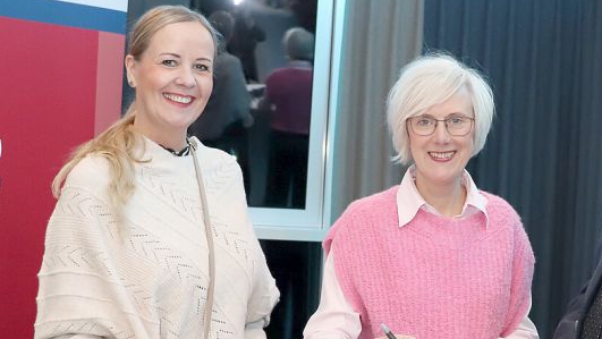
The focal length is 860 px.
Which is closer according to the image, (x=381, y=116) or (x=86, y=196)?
(x=86, y=196)

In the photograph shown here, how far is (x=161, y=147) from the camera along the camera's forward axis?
6.72 ft

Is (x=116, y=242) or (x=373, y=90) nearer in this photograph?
(x=116, y=242)

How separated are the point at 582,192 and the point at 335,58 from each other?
132 centimetres

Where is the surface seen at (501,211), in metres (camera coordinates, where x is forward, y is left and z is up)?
(2.15, -0.51, -0.11)

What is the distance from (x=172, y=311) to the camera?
187 cm

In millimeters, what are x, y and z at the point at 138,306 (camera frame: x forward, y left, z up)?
(1828, 336, -287)

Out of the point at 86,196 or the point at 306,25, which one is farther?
the point at 306,25

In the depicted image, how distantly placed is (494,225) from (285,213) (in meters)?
2.20

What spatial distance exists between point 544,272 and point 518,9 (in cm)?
123

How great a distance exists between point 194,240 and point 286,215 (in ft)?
7.51

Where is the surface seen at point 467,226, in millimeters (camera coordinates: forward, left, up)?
(2102, -412, -140)

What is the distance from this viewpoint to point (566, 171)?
397 cm

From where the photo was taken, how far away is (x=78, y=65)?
109 inches

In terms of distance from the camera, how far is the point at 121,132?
204 cm

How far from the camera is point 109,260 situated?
1.82 metres

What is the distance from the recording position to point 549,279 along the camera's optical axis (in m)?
3.92

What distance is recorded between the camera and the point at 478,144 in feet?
7.15

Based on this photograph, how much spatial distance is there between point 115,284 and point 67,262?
4.5 inches

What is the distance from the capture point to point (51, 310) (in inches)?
71.5

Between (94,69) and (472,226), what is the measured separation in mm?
1358
